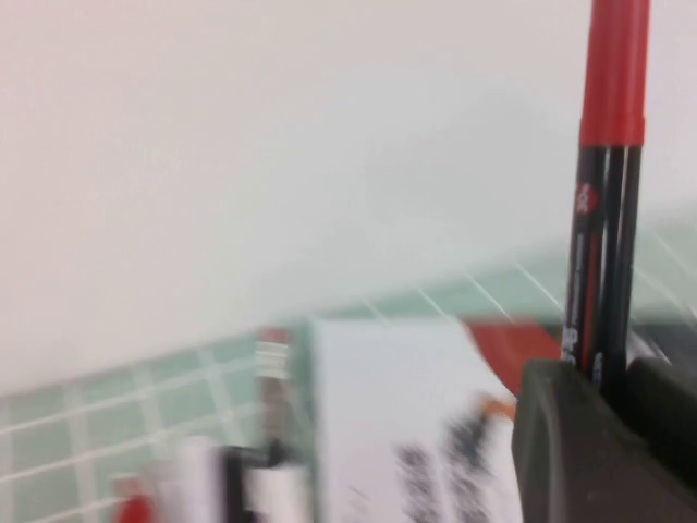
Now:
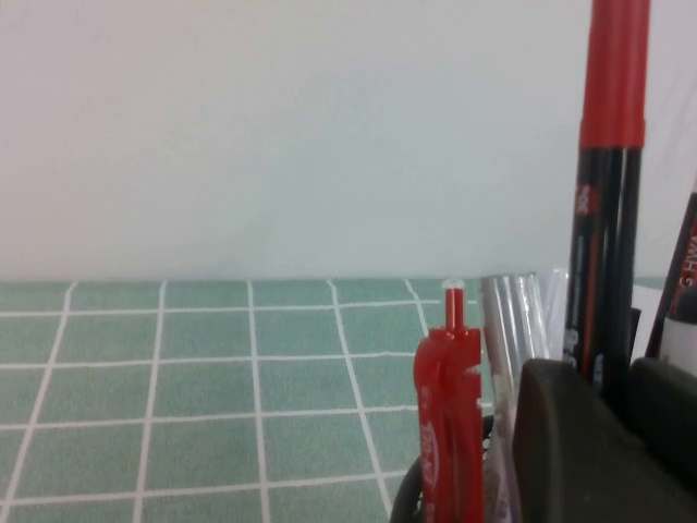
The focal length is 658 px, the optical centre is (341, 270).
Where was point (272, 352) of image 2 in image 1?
[101, 447]
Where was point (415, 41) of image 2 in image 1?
[166, 183]
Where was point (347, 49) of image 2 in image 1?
[111, 200]
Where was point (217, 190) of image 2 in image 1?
[31, 321]
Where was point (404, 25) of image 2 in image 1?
[153, 174]
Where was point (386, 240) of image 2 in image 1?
[190, 323]
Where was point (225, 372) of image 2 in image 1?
[62, 476]
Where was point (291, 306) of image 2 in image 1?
[117, 397]
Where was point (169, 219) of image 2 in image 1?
out of view
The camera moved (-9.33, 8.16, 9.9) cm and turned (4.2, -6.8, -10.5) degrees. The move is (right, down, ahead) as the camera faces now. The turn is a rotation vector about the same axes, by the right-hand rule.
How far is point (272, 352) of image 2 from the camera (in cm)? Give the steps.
In image 1: (101, 447)
Lens distortion: small
Corrected for the turn = (101, 447) rotated by (-4.2, 6.8, 10.5) degrees = (150, 452)
Shift in x = 150 - 272 = -122 px
Pixels from centre = 150 - 341 = -191 px
Depth = (focal length * move right - pixels from centre * move ahead) / shift = (658 * (-9.33) - (-191) * 9.9) / (-122) = (-6139.14 - (-1890.9)) / (-122) = -4248.24 / (-122) = 34.8 cm
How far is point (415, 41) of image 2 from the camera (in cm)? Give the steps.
In image 1: (166, 183)
Lens distortion: small
Corrected for the turn = (166, 183) rotated by (-4.2, 6.8, 10.5) degrees = (262, 210)
Shift in y = 210 - 41 = 169 px
Pixels from centre = 210 - 270 = -60 px
Depth = (focal length * move down - pixels from centre * move ahead) / shift = (658 * 8.16 - (-60) * 9.9) / 169 = (5369.28 - (-594)) / 169 = 5963.28 / 169 = 35.3 cm
